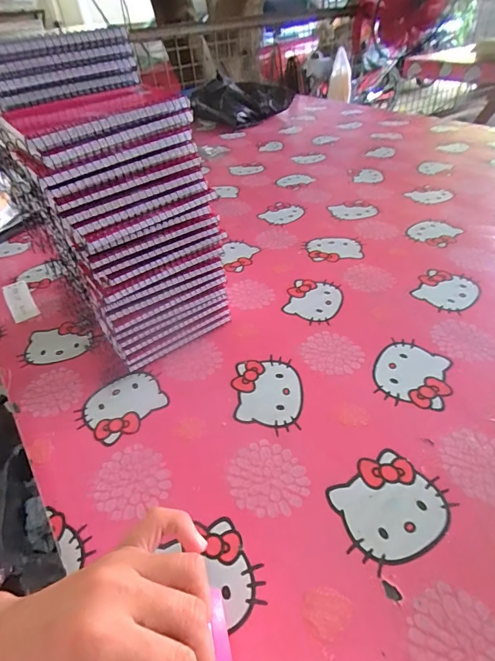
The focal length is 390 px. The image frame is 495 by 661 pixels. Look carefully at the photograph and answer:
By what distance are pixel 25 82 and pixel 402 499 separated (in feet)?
1.525

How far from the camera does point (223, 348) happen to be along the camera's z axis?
442 mm

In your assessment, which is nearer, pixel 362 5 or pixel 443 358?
pixel 443 358

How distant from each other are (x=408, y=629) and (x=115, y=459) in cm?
25.1

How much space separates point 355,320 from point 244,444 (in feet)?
0.669

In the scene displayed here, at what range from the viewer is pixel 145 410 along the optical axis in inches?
15.07

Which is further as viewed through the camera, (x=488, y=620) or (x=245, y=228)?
(x=245, y=228)

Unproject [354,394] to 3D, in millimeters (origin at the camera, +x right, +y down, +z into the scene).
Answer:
(104, 62, 375)

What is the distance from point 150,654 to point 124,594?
2.6cm

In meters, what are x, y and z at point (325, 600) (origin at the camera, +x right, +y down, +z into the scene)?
(0.051, 0.176, 0.252)

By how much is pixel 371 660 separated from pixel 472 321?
1.137 feet

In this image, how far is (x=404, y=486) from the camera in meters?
0.305

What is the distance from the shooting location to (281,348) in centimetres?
42.7

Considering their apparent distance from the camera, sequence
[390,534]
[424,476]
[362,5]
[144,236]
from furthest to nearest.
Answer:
1. [362,5]
2. [144,236]
3. [424,476]
4. [390,534]

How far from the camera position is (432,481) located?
30.6 cm

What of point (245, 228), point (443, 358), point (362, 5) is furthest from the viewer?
point (362, 5)

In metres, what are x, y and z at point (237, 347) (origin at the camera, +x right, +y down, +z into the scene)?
(-0.012, 0.019, 0.440)

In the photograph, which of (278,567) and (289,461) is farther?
(289,461)

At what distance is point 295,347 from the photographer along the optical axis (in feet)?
1.403

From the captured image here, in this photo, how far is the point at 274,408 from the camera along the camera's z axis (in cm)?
37.0

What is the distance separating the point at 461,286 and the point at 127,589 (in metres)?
0.484

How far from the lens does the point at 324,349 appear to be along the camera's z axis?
42.6 cm

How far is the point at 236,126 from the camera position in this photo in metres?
1.124
